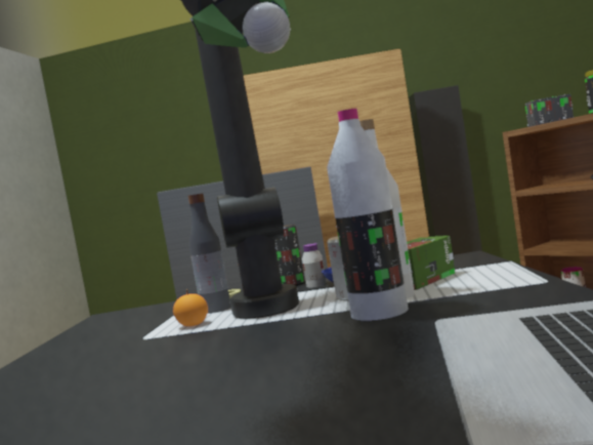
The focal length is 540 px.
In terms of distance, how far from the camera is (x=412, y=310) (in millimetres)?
819

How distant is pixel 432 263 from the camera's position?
0.984m

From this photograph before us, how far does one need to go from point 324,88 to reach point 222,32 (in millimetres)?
2452

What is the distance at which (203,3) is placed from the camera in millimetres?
511

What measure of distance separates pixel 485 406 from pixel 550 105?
1556mm

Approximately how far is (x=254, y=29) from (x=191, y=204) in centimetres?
61.6

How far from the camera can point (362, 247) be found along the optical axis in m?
0.788

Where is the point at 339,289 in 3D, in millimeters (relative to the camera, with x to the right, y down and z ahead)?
(77, 119, 960)

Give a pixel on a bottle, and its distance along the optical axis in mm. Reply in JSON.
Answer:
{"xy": [207, 258], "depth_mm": 1042}

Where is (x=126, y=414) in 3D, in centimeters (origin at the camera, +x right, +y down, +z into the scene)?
(-18.2, 20.6, 58.4)

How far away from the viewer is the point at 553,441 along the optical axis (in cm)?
36.0

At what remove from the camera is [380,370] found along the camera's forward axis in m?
0.584

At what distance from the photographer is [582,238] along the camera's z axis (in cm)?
182.8

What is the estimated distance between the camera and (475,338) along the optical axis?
1.962 ft
